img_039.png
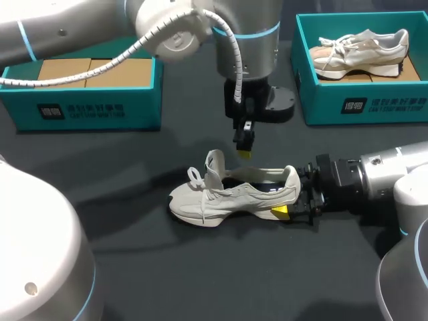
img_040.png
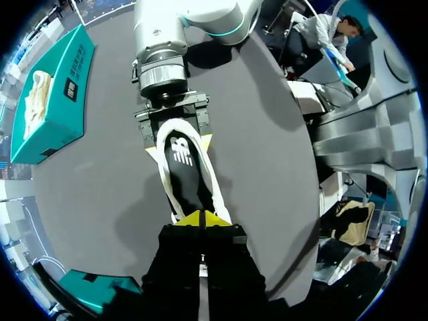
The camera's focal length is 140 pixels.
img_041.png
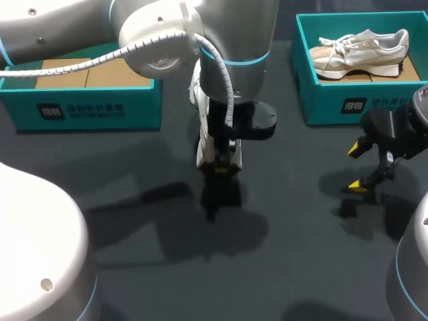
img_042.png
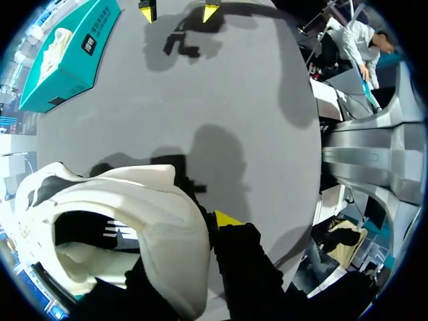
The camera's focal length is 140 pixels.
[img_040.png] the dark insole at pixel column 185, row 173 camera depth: 0.251 metres
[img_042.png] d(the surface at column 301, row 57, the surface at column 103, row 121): 0.586 metres
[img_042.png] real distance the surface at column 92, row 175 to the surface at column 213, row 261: 0.376 metres
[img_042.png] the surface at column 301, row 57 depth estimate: 0.286 metres
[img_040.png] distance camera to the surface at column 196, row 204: 0.255 metres
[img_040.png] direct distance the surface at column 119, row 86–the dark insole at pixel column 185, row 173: 0.283 metres
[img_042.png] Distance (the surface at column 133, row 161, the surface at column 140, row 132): 0.062 metres
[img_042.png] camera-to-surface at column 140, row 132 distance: 0.264 metres
